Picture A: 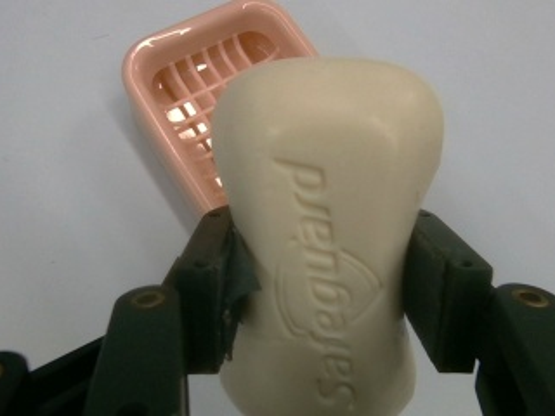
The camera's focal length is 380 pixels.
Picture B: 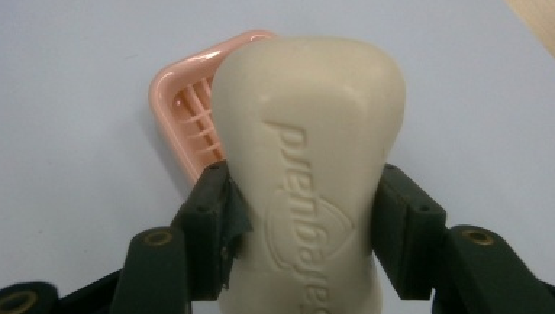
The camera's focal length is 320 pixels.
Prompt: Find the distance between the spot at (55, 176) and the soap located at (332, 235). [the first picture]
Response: I'd say 15.1 cm.

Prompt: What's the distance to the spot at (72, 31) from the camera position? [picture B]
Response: It's about 19.0 cm away.

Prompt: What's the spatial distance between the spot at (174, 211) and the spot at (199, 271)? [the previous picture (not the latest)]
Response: About 11.4 cm, straight-line.

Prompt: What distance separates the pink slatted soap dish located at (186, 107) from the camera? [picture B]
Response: Estimated at 17.7 cm.

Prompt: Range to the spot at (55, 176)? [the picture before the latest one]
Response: It's about 17.5 cm away.

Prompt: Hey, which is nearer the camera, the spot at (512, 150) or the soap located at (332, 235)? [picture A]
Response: Should be the soap located at (332, 235).

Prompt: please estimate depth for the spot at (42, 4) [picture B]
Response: Around 19.0 cm.

